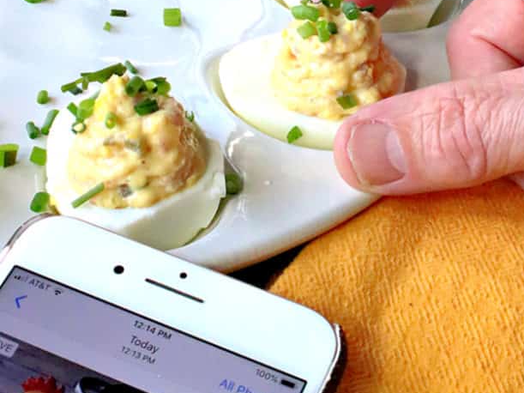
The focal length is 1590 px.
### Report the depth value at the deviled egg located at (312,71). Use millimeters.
400 mm from the camera.

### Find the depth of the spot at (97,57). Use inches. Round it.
Estimated at 17 in.

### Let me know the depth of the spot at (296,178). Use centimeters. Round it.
I'd estimate 39 cm.

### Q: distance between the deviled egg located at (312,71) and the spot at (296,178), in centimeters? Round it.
I get 3 cm.

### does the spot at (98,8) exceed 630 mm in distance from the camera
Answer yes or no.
No

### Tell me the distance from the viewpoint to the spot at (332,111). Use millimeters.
Somewhere near 400 mm.

